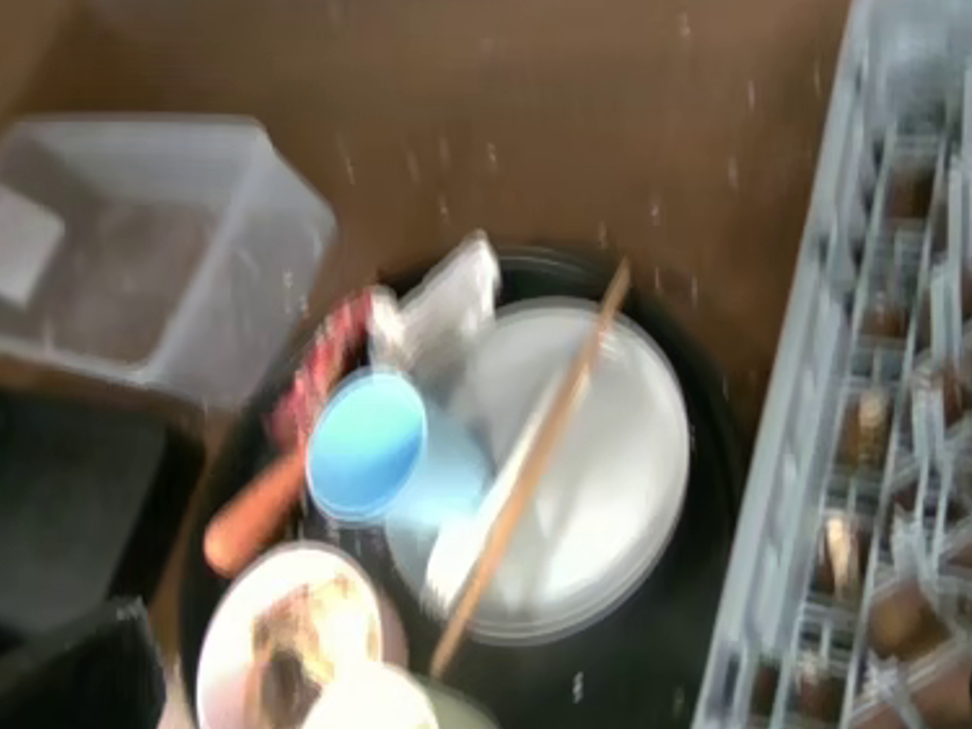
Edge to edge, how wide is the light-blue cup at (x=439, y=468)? around 3.8 inches
